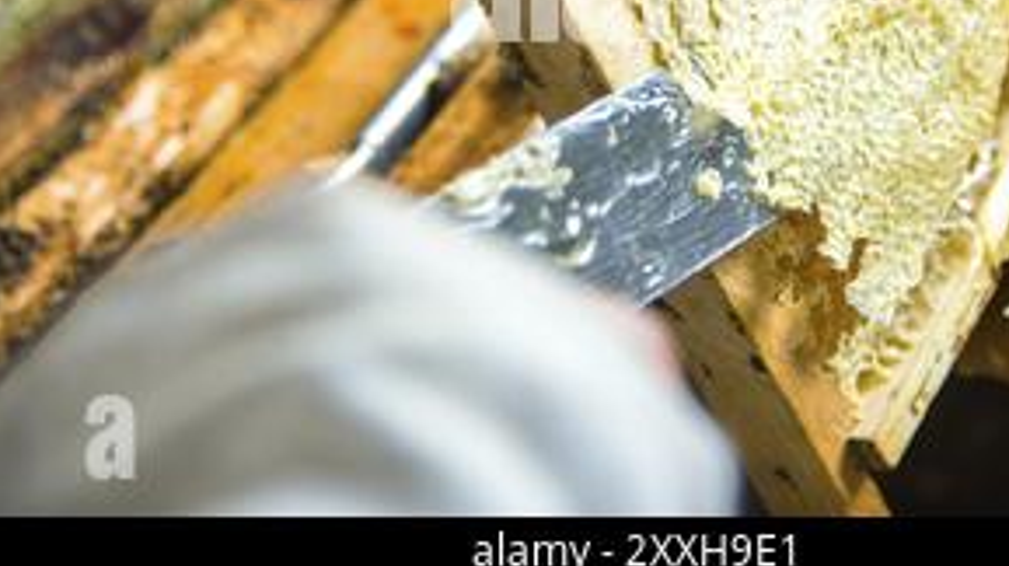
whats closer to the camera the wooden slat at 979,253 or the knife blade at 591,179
That would be the knife blade.
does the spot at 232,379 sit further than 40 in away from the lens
nope
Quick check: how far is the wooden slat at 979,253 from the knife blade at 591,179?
Close to 17.0 cm.
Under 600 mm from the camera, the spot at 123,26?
nope
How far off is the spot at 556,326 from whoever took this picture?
Roughly 50.0 cm from the viewpoint.
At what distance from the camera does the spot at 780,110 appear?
The camera is 69.9 cm from the spot at 780,110.
